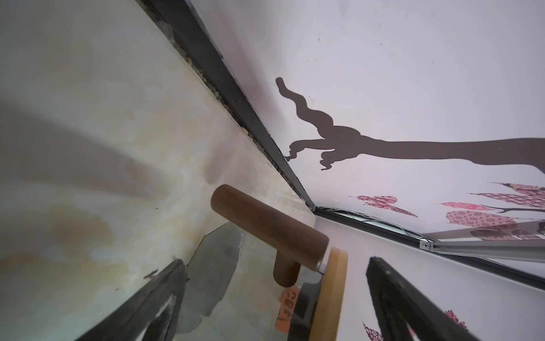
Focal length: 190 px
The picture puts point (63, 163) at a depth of 3 inches.
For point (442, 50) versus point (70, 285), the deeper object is point (442, 50).
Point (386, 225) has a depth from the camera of 31 inches.
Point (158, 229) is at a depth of 4 inches.
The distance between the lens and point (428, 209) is 17 inches.
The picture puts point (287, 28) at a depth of 5 inches.
